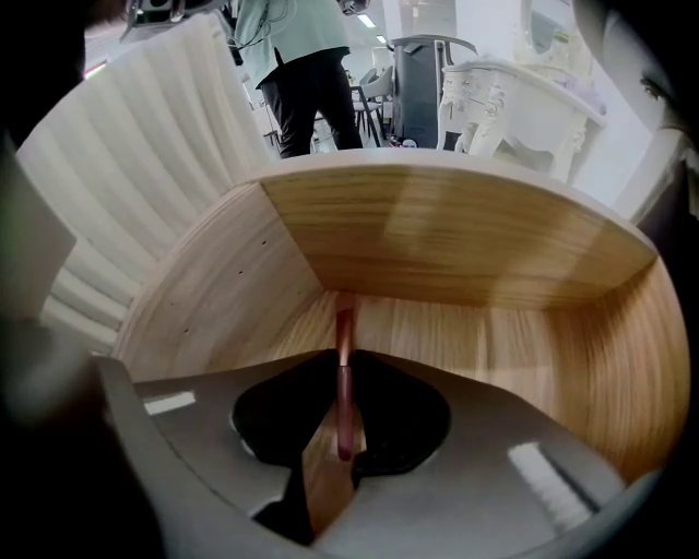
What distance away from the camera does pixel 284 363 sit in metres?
0.089

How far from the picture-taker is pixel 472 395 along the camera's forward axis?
5.0 cm

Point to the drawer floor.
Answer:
(459, 339)

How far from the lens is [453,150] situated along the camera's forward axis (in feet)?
3.759

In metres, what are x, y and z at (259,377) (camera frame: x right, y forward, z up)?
(-0.043, 0.066, -0.049)

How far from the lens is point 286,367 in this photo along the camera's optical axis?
0.083 m

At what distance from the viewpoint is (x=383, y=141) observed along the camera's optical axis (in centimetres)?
155.3

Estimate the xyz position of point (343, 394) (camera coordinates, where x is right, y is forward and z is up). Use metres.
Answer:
(-0.004, 0.091, -0.075)

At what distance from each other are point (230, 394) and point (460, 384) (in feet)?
0.319

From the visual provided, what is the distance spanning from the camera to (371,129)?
129.3 cm

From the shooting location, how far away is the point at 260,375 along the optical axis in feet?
0.224

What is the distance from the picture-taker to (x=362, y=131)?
175.9 centimetres
